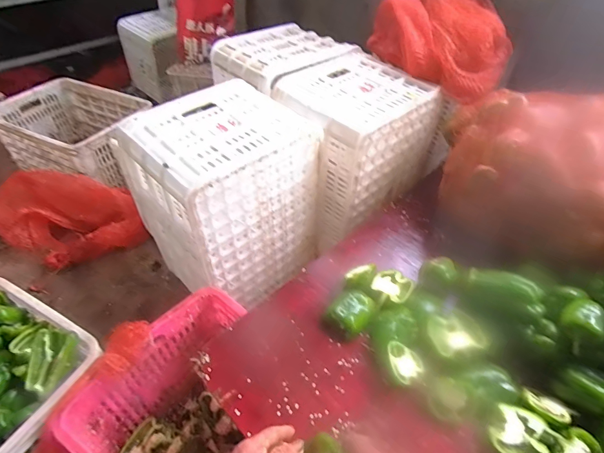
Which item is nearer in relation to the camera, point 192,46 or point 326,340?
point 326,340

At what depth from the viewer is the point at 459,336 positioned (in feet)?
2.066

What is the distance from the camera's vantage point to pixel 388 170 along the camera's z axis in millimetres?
953

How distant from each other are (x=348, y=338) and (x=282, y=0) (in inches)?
65.11

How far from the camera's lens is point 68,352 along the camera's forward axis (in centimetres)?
64.2

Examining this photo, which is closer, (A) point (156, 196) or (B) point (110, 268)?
(A) point (156, 196)

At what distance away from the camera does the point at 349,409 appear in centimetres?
59.7

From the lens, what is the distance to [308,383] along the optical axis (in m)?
0.623

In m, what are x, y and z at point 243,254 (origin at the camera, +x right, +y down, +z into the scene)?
(-0.134, 0.065, 0.849)

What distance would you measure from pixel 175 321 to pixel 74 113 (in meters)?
1.272

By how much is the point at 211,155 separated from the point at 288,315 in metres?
0.341

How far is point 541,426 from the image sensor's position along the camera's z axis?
0.536 meters

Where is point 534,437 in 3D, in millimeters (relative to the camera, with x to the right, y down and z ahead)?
(332, 301, 533)

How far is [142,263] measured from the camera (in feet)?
3.758

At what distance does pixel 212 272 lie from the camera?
80.0cm

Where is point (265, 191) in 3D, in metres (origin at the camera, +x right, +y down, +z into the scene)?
(-0.079, -0.074, 0.797)

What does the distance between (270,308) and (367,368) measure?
8.39 inches

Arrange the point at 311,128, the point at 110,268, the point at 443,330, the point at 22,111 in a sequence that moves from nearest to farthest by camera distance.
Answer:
1. the point at 443,330
2. the point at 311,128
3. the point at 110,268
4. the point at 22,111

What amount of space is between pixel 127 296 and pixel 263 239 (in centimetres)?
50.0

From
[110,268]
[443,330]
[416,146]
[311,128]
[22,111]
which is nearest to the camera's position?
[443,330]

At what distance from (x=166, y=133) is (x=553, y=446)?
2.777 feet

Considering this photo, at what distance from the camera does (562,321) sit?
1.912 feet

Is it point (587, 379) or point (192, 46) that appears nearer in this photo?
point (587, 379)
